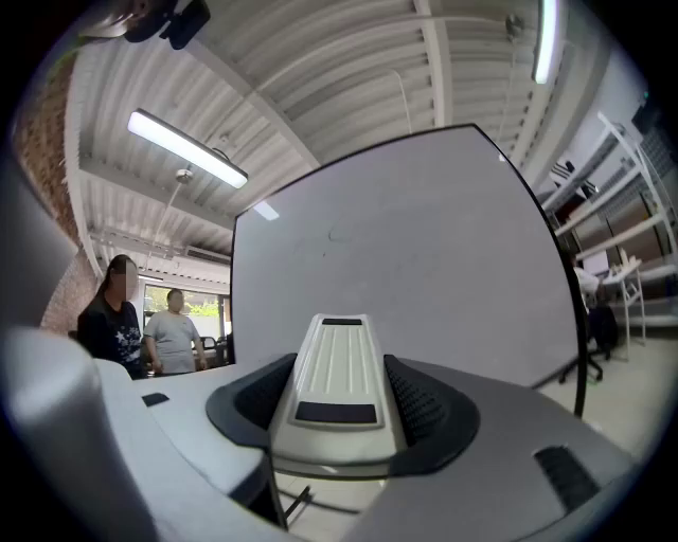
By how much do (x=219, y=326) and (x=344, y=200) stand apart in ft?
15.410

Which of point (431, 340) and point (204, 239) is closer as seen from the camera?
point (431, 340)

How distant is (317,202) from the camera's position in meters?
0.538

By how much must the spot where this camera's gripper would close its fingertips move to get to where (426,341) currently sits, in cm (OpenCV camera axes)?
(21.0, 11.1, 23.1)

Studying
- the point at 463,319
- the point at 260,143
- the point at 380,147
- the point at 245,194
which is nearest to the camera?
the point at 463,319

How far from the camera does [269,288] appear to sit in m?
0.532

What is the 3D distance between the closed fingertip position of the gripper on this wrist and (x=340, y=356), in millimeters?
17

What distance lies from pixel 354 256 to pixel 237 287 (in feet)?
1.646

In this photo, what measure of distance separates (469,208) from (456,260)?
168mm

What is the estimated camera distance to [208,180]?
1417 millimetres

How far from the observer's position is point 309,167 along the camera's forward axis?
1725 millimetres

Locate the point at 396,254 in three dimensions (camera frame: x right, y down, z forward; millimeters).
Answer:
(146, -47, 407)

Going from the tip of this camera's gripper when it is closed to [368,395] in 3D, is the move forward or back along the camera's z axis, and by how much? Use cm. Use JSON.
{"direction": "back", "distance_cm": 3.5}

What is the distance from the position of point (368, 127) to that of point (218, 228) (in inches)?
93.03

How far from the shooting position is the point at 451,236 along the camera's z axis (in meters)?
0.365

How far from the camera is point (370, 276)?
419 millimetres

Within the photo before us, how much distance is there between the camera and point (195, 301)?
3.092 meters

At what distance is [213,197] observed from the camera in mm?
1671

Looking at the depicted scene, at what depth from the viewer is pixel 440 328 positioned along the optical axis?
0.333 meters

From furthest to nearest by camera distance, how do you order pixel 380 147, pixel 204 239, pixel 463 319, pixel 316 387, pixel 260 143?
pixel 204 239 > pixel 260 143 > pixel 380 147 > pixel 463 319 > pixel 316 387

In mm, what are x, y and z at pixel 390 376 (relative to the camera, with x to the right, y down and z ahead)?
(28, 59, 80)

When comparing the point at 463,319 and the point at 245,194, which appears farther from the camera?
the point at 245,194

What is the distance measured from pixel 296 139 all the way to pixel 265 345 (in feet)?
5.521

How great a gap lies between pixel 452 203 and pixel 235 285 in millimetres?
833

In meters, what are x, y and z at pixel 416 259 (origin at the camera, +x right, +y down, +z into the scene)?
(0.193, -0.032, 0.386)

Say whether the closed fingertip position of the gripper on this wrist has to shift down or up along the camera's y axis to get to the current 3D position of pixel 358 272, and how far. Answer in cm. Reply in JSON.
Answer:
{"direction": "up", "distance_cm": 5.3}
